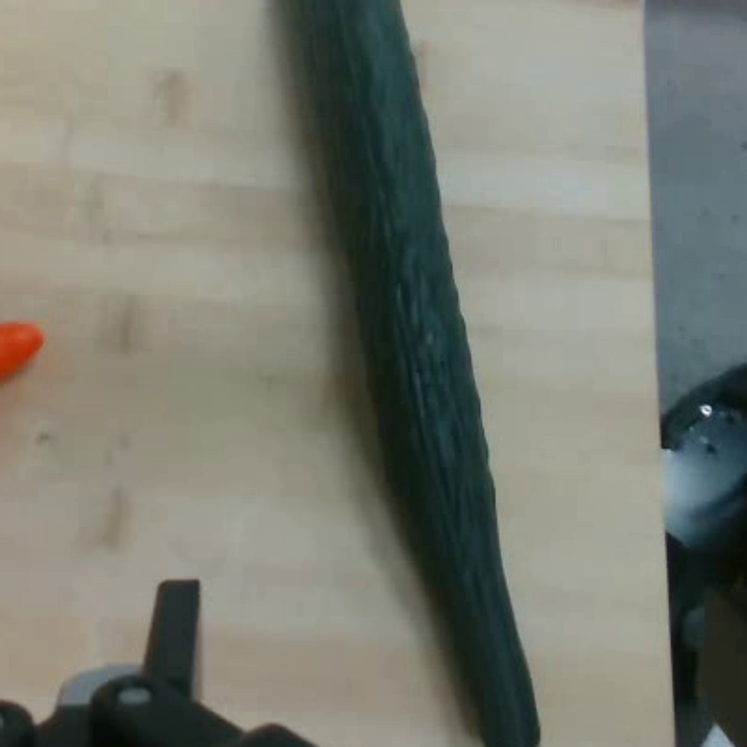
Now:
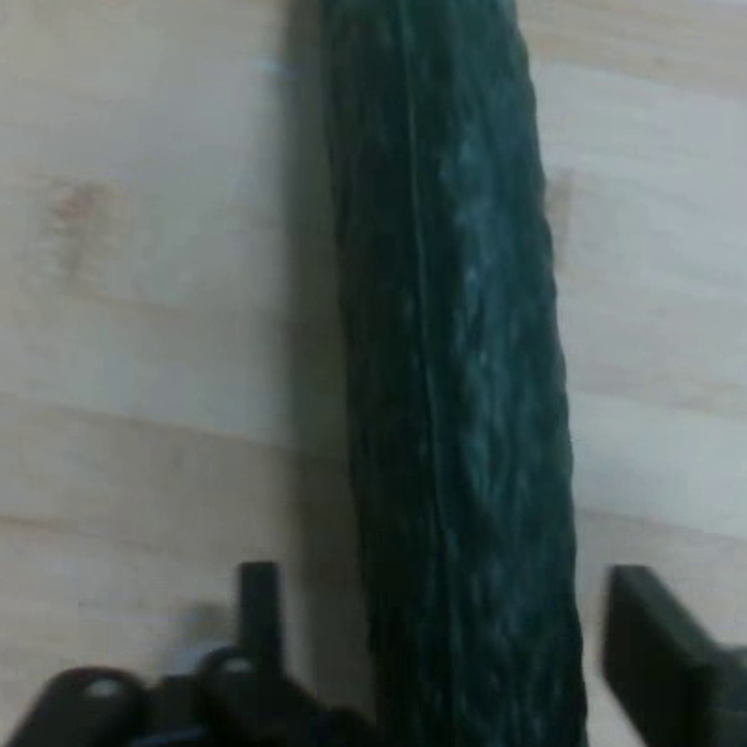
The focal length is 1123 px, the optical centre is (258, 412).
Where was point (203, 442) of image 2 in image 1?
[251, 192]
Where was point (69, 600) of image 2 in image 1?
[194, 272]
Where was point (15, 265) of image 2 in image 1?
[142, 114]
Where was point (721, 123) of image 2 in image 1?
[502, 12]
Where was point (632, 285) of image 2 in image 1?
[464, 97]
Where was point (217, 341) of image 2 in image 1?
[252, 143]
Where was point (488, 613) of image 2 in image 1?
[401, 222]
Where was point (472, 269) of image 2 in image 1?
[377, 73]
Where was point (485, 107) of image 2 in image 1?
[374, 0]
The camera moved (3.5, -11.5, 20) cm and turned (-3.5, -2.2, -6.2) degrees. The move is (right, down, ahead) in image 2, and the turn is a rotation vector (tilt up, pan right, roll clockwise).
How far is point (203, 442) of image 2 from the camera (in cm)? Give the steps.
In image 1: (251, 192)
Lens distortion: small
Without the rotation = (251, 192) rotated by (3.5, 2.2, 6.2) degrees = (322, 123)
Disparity in y = 123 - 442 = -319 px
Pixels from centre = 123 - 412 = -289 px
Depth = (focal length * move down - pixels from centre * move ahead) / disparity = (1123 * (-11.5) - (-289) * 20) / (-319) = (-12914.5 - (-5780)) / (-319) = -7134.5 / (-319) = 22.4 cm
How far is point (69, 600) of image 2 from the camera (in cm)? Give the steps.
In image 1: (194, 272)
Lens distortion: small
Without the rotation = (194, 272) rotated by (3.5, 2.2, 6.2) degrees = (256, 198)
Disparity in y = 198 - 600 = -402 px
Pixels from centre = 198 - 412 = -214 px
Depth = (focal length * move down - pixels from centre * move ahead) / disparity = (1123 * (-11.5) - (-214) * 20) / (-402) = (-12914.5 - (-4280)) / (-402) = -8634.5 / (-402) = 21.5 cm
